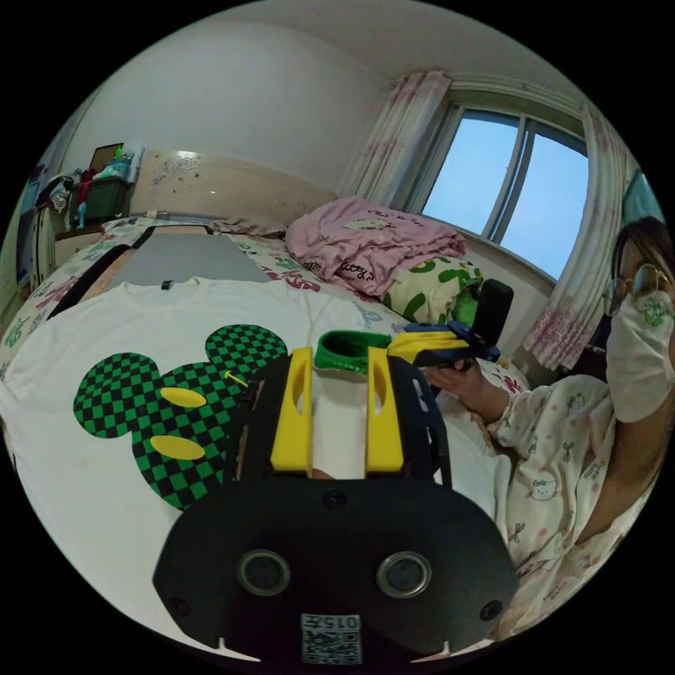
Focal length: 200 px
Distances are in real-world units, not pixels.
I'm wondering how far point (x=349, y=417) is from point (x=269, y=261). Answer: 1.194 metres.
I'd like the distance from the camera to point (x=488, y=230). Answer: 1.724 metres.
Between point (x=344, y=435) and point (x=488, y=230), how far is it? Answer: 2.711 metres.
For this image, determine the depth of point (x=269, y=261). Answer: 1.179 metres.
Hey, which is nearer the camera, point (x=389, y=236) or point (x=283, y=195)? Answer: Point (x=389, y=236).
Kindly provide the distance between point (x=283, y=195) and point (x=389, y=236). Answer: 2.366 metres.
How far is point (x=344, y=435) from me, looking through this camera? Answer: 0.281 metres.
